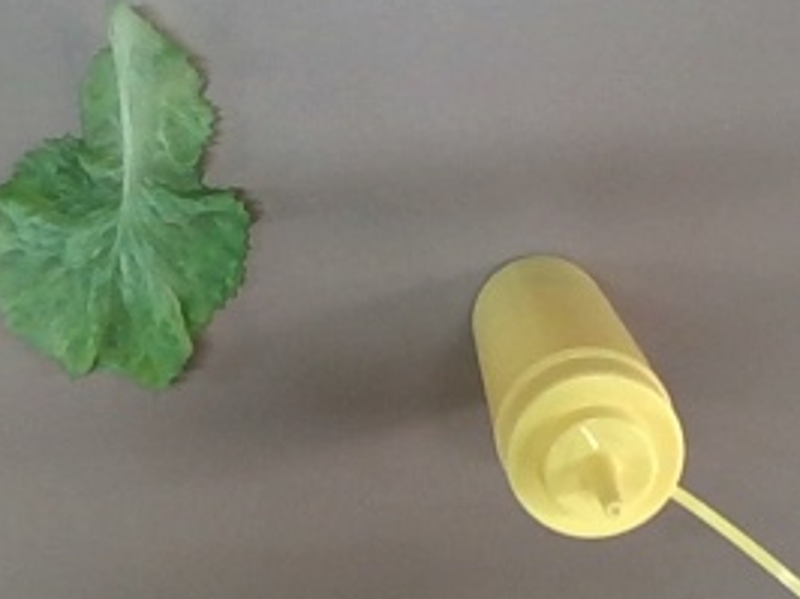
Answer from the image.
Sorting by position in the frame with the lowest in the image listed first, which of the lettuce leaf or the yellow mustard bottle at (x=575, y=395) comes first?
the yellow mustard bottle
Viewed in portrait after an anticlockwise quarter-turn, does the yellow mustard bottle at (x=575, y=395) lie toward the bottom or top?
top
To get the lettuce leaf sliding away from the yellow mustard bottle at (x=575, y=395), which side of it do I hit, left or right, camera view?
right
